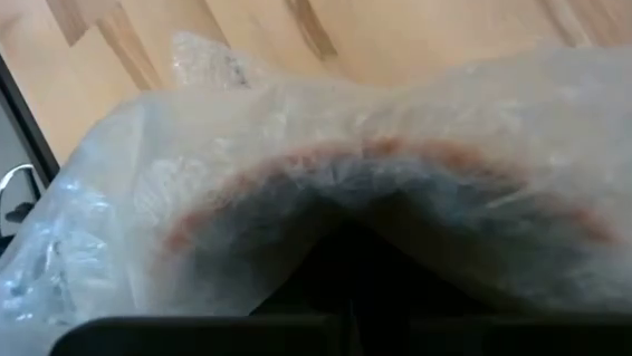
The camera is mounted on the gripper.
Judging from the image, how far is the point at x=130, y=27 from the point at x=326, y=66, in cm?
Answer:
9 cm
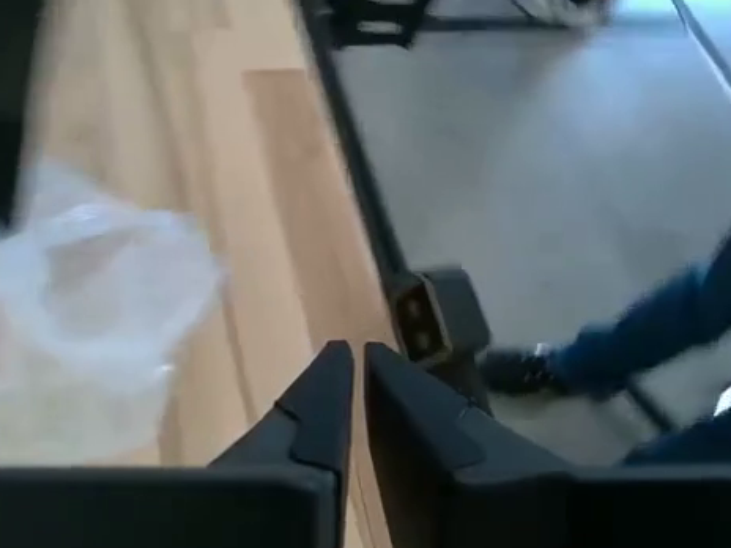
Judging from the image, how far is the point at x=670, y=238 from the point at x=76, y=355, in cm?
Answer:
168 cm
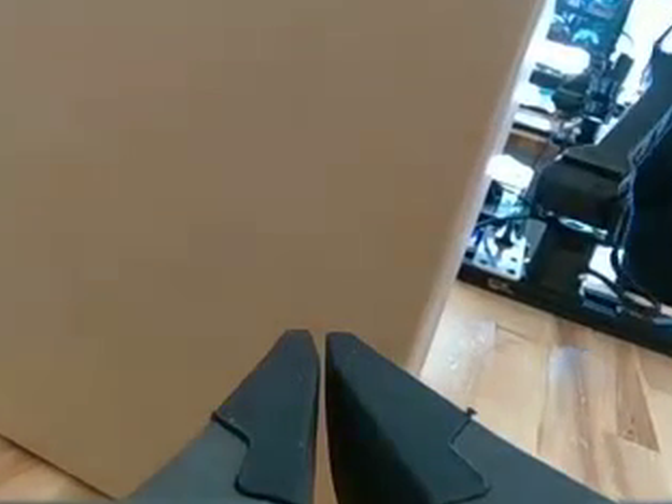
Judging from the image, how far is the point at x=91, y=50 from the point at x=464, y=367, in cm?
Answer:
35 cm
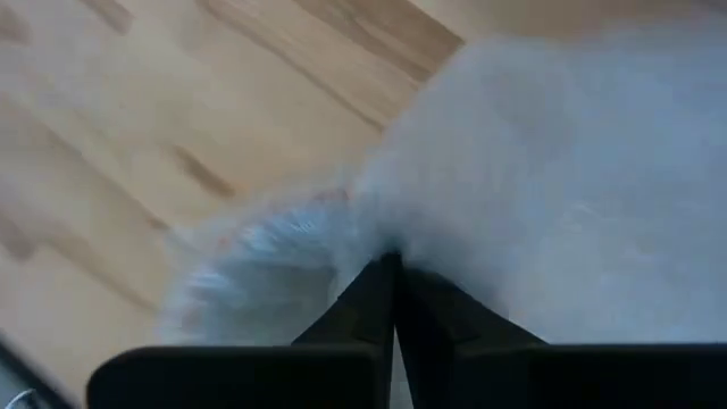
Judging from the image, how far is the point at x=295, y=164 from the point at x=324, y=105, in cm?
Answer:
3 cm
